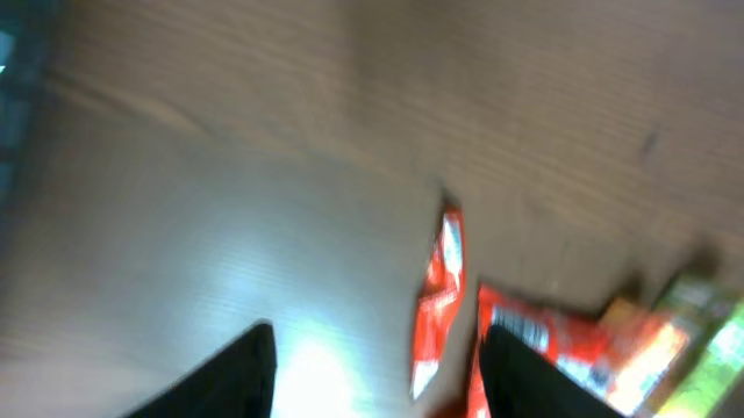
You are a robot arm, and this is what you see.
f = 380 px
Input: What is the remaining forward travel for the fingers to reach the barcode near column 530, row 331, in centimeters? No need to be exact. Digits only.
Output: 14
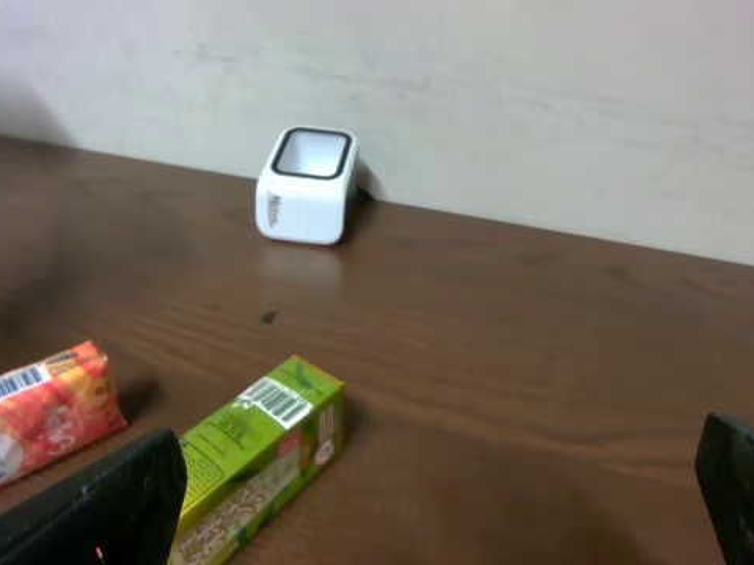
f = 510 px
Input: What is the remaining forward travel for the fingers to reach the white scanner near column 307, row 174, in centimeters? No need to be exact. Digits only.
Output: 41
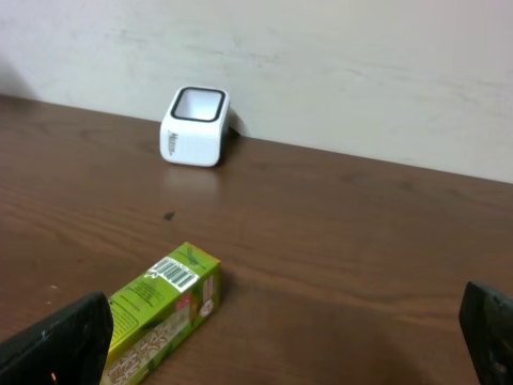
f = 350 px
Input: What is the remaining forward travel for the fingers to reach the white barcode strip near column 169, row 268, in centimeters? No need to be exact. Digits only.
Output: 13
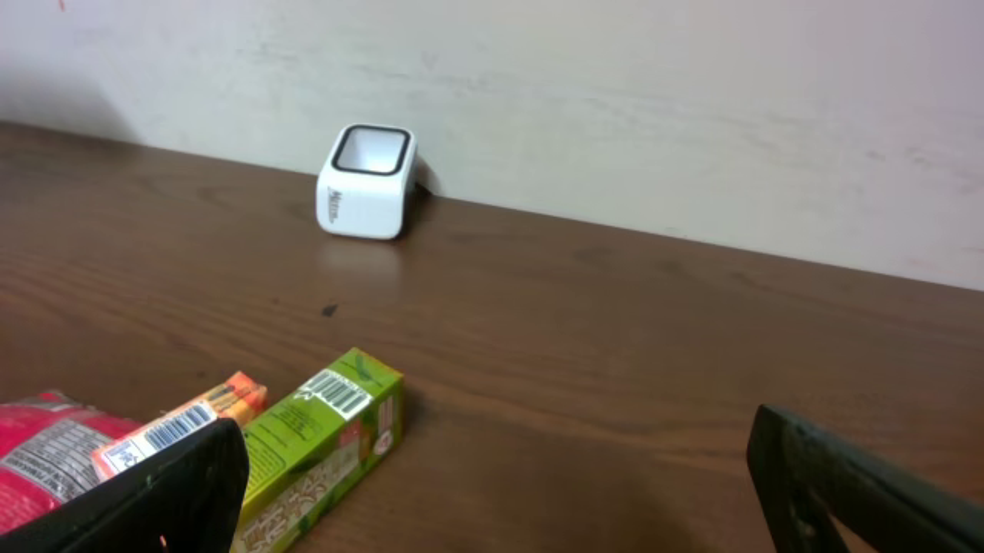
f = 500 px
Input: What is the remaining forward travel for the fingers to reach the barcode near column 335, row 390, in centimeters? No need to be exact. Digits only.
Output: 13
